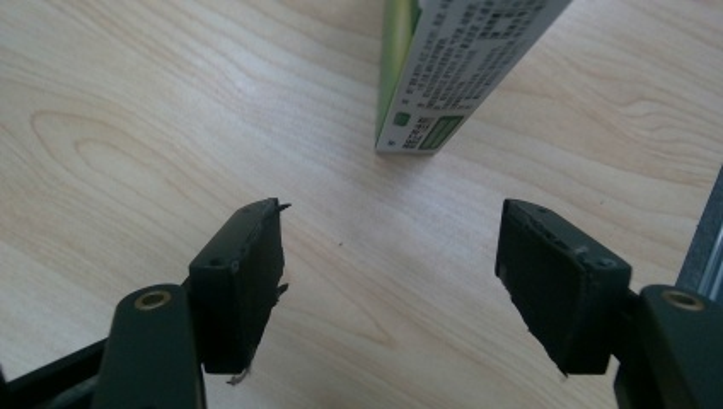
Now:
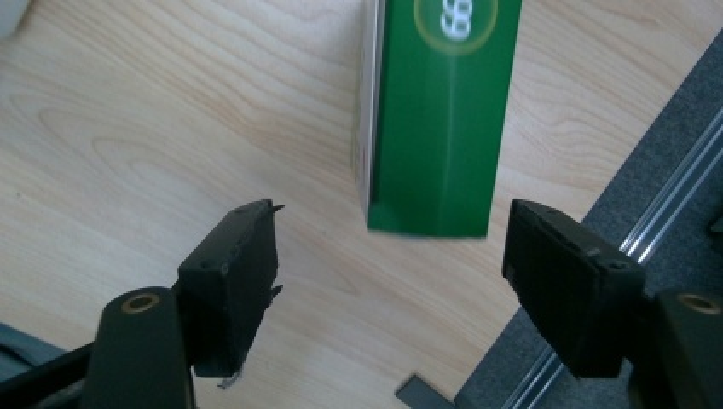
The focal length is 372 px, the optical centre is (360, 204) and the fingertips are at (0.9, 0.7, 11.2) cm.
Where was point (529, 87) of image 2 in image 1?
[586, 63]
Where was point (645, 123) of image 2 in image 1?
out of view
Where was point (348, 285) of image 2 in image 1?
[375, 327]
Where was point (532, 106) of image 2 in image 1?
[596, 84]
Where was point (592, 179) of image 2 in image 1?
[693, 172]
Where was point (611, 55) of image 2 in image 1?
[672, 29]
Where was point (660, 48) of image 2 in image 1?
out of view
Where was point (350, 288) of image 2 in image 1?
[378, 332]
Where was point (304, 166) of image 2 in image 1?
[316, 152]
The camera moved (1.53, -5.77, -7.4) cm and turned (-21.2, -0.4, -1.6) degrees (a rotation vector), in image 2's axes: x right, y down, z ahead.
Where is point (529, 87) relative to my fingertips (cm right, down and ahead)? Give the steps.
Match in image 1: (586, 63)
Lens distortion: small
With the camera's turn undone = (586, 63) rotated by (21.2, 0.4, 1.6) degrees = (655, -123)
Disparity in y = -123 − 87 = -210 px
Pixels from centre = -123 − 204 = -327 px
Depth = (focal length × move down − pixels from centre × move ahead) ÷ disparity = (372 × (-5.77) − (-327) × (-7.4)) ÷ (-210) = (-2146.44 − 2419.8) ÷ (-210) = -4566.24 ÷ (-210) = 21.7 cm
Right of the camera = (x − centre x) × depth ÷ focal length = (529 − 360) × 21.7 ÷ 372 = 9.9 cm
Down from the camera = (y − centre y) × depth ÷ focal length = (87 − 204) × 21.7 ÷ 372 = -6.8 cm
From the fingertips = (right, down, depth) − fingertips = (9.9, -6.8, 21.7) − (0.9, 0.7, 11.2) = (9.0, -7.5, 10.5) cm
Would the fingertips close on that exact spot? no
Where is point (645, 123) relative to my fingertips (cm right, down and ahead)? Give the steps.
Match in image 1: out of view, so can't triangulate
Depth by eye ≈ 22.7 cm
Right of the camera ≈ 17.6 cm
Down from the camera ≈ -5.0 cm
From the fingertips = (right, down, depth) − fingertips = (17.6, -5.0, 22.7) − (0.9, 0.7, 11.2) = (16.7, -5.7, 11.5) cm
Would the fingertips close on that exact spot? no
